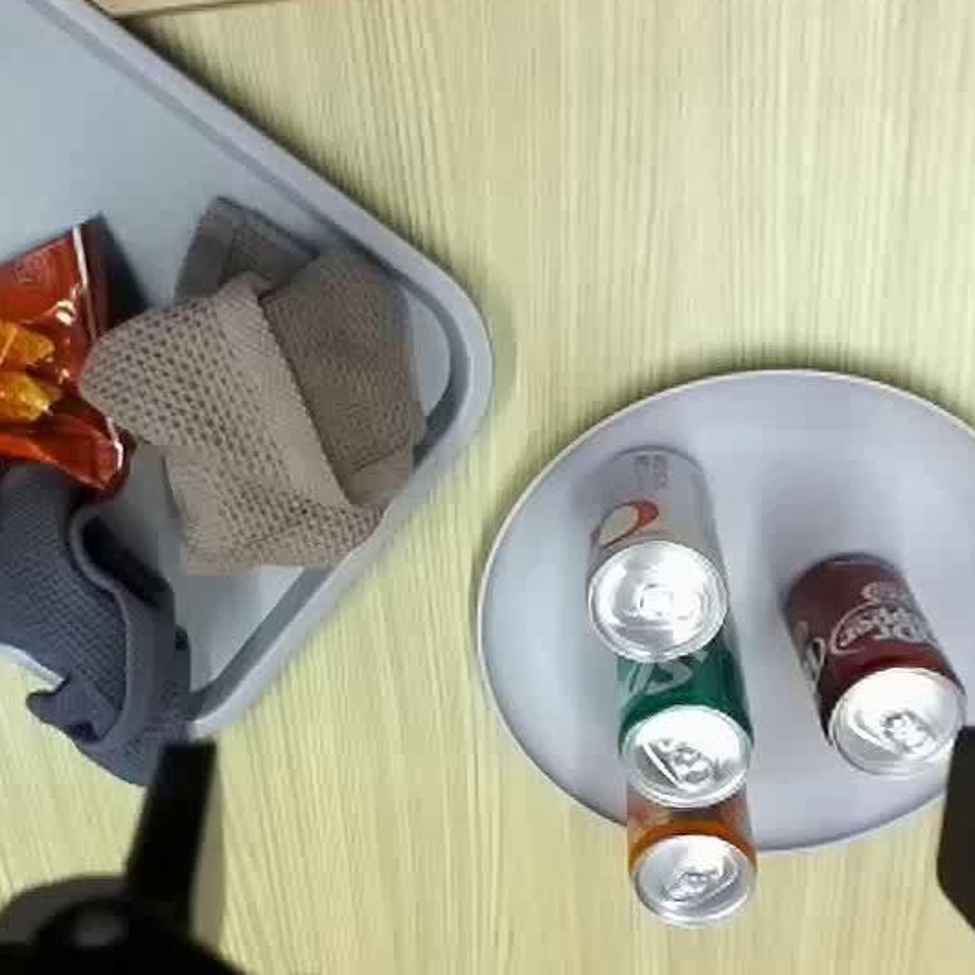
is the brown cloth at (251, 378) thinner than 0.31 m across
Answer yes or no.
Yes.
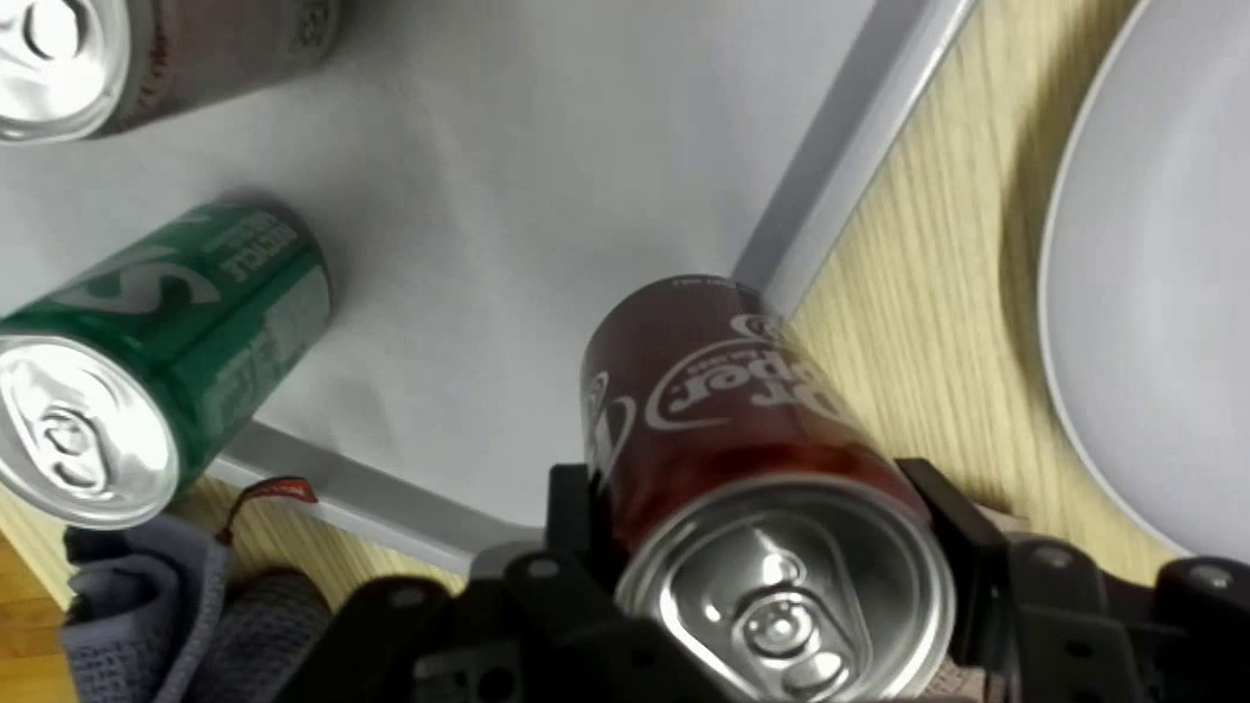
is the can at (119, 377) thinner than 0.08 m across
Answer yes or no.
Yes.
